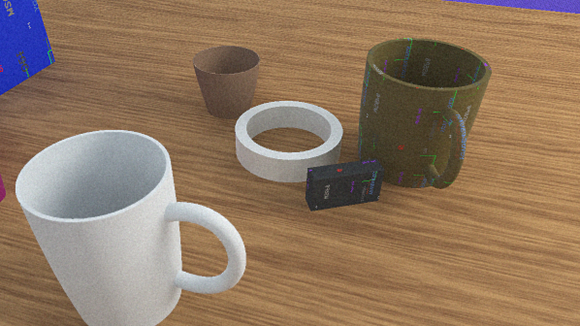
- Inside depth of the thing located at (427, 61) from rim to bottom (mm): 92
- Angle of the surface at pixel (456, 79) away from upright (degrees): 1
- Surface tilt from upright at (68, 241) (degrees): 0
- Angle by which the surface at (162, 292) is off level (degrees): 85
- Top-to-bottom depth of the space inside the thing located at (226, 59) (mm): 48
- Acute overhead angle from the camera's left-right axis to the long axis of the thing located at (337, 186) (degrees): 15
